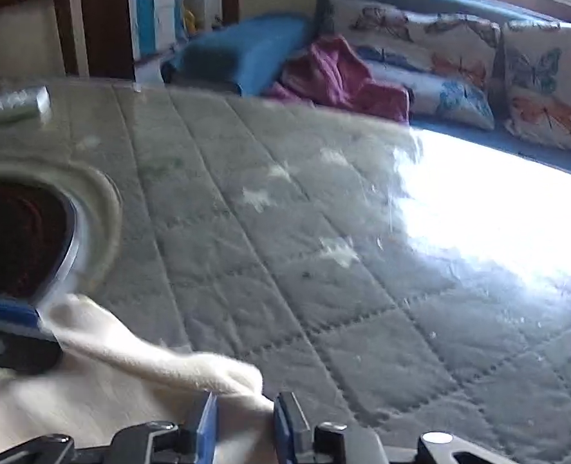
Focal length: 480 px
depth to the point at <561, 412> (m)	0.186
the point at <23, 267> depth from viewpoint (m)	0.257
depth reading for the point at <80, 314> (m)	0.204
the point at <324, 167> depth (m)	0.364
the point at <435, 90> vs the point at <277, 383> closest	point at <277, 383>
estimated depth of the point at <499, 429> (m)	0.180
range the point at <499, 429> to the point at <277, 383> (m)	0.101
